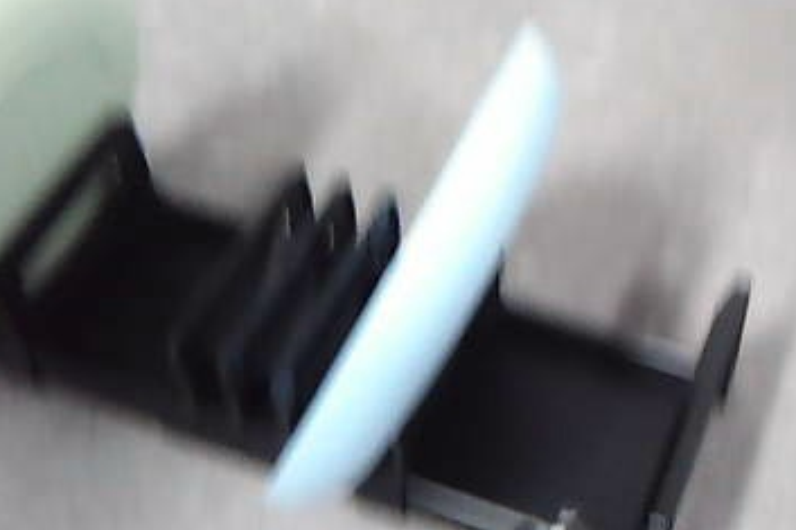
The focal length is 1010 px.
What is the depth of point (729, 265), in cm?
51.7
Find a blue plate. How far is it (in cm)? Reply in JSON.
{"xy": [422, 294], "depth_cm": 29.7}
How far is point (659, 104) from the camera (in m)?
0.580
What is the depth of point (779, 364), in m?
0.485
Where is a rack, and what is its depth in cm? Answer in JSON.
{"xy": [555, 384], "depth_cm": 47.5}
